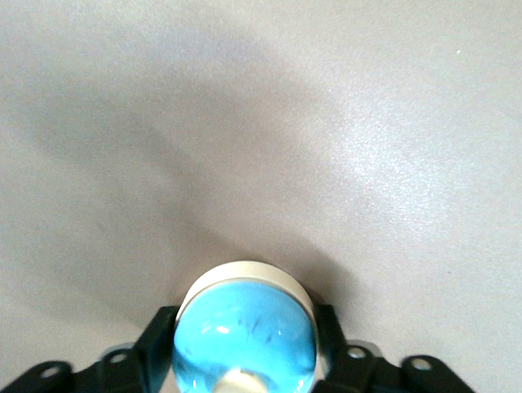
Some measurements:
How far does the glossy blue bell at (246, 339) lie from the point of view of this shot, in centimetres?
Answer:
11.8 centimetres.
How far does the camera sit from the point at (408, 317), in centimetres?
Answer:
15.2 centimetres.
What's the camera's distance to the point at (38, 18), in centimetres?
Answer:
13.1 centimetres.
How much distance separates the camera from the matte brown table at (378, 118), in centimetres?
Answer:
13.4 centimetres.
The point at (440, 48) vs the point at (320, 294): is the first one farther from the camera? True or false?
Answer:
False.
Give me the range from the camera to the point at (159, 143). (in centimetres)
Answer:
13.9 centimetres.
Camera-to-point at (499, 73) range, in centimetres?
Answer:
12.9 centimetres.
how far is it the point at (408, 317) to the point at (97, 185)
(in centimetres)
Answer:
15.1 centimetres.
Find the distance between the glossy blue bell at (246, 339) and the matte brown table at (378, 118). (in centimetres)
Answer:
9.9 centimetres.
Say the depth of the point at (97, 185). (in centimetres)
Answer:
14.4 centimetres.
